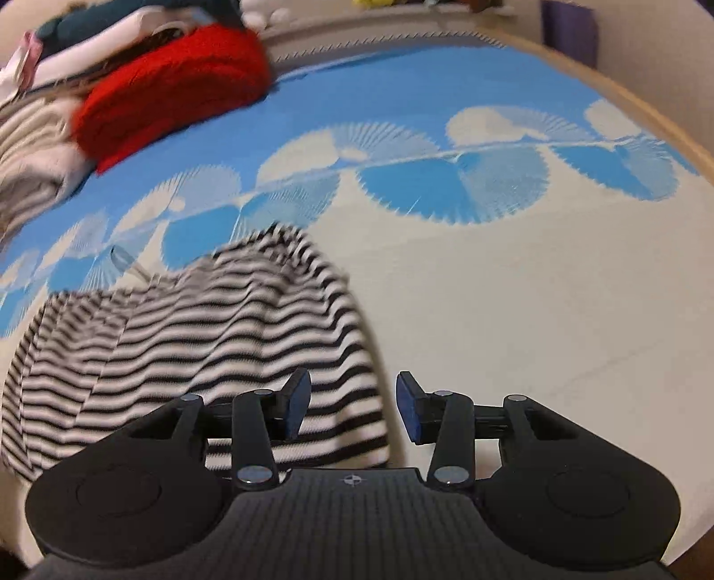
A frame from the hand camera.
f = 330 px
- Determine whether pixel (294, 80) is positioned at a distance of less than 510 mm from the camera.
- no
- What's the z-distance of pixel (505, 43) from the camera? Tell me briefly.
- About 807 mm from the camera.
- Which one's further back, pixel (432, 313) or pixel (324, 159)? Tell me briefly.
- Pixel (324, 159).
